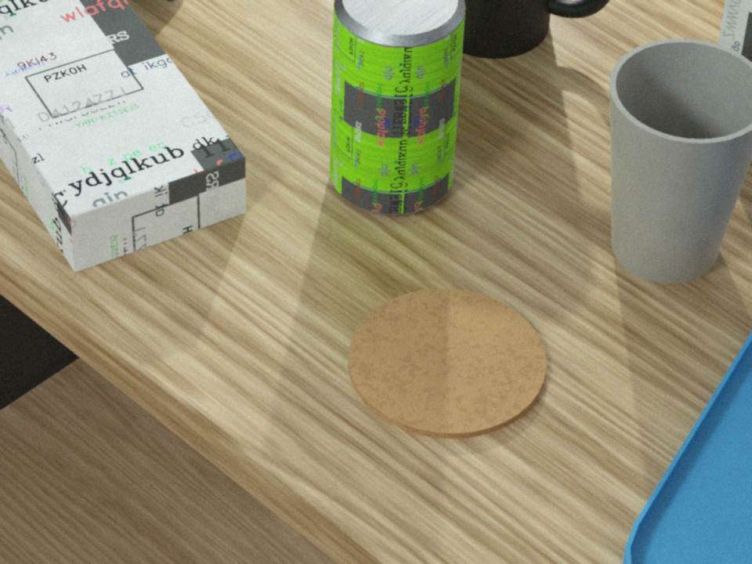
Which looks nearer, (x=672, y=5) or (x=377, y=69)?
(x=377, y=69)

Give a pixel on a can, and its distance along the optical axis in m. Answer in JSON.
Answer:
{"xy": [395, 102], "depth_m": 1.179}

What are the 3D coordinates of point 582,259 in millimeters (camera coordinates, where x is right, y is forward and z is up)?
(107, 1220, 12)

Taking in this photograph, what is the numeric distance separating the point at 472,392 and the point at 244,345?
0.117 metres

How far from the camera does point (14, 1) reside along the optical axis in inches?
50.91

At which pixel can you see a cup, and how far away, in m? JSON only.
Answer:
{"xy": [674, 174], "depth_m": 1.145}

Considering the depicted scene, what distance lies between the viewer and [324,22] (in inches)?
53.25

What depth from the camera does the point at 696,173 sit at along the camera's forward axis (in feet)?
3.750

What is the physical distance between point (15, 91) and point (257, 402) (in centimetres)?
22.9

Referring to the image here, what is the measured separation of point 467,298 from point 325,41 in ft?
0.725

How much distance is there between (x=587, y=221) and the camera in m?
1.241

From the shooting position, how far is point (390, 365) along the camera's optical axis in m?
1.157

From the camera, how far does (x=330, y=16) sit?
4.451 feet

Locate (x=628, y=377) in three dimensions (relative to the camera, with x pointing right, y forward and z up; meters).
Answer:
(0.125, 1.162, -0.047)

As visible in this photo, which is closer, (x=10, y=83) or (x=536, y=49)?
(x=10, y=83)

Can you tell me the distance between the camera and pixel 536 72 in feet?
4.353

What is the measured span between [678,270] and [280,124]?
23.9 centimetres

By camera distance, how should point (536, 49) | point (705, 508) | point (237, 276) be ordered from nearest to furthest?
point (705, 508) < point (237, 276) < point (536, 49)

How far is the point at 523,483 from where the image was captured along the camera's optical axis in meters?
1.111
